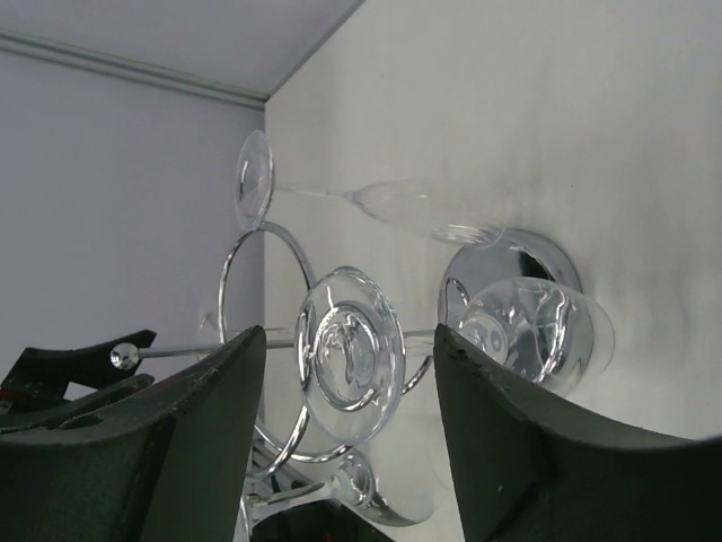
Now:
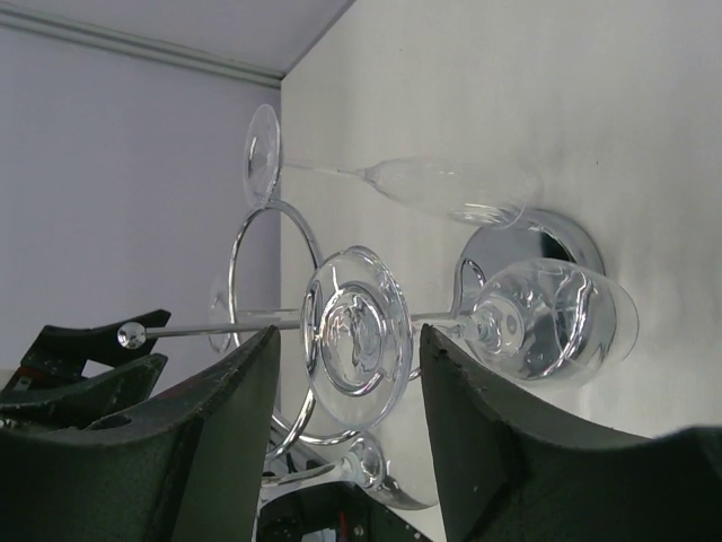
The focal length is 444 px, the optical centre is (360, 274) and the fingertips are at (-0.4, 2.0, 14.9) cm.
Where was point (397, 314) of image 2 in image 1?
[390, 331]
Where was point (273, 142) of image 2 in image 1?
[265, 166]
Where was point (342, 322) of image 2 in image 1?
[336, 339]
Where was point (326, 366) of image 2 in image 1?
[320, 383]
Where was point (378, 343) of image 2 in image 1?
[372, 360]
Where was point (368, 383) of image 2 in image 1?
[362, 398]
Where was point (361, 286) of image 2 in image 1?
[354, 305]
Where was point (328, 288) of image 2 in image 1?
[322, 307]
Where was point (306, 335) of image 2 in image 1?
[300, 354]
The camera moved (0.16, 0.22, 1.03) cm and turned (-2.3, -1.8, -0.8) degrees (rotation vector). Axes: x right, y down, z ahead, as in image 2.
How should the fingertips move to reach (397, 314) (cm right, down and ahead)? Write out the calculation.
Match in image 1: (390, 331)
Lens distortion: small
With the camera's turn undone = (390, 331) rotated by (2.3, 1.8, 0.8) degrees = (403, 314)
Shift in x = 403 − 397 = 6 px, too small to triangulate
Depth ≈ 15.7 cm
Right of the camera = (x − centre x) × depth / focal length = (397 − 360) × 15.7 / 444 = 1.3 cm
Down from the camera = (y − centre y) × depth / focal length = (314 − 274) × 15.7 / 444 = 1.4 cm
From the fingertips = (right, down, depth) − fingertips = (1.3, 1.4, 15.7) − (-0.4, 2.0, 14.9) = (1.7, -0.6, 0.8) cm
Between the fingers? maybe
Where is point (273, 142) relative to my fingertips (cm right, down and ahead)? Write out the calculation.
Match in image 1: (265, 166)
Lens distortion: small
With the camera's turn undone = (265, 166) rotated by (2.3, 1.8, 0.8) degrees = (280, 146)
Shift in x = 280 − 273 = 7 px, too small to triangulate
Depth ≈ 24.2 cm
Right of the camera = (x − centre x) × depth / focal length = (273 − 360) × 24.2 / 444 = -4.7 cm
Down from the camera = (y − centre y) × depth / focal length = (142 − 274) × 24.2 / 444 = -7.2 cm
From the fingertips = (right, down, depth) − fingertips = (-4.7, -7.2, 24.2) − (-0.4, 2.0, 14.9) = (-4.3, -9.2, 9.3) cm
Between the fingers? no
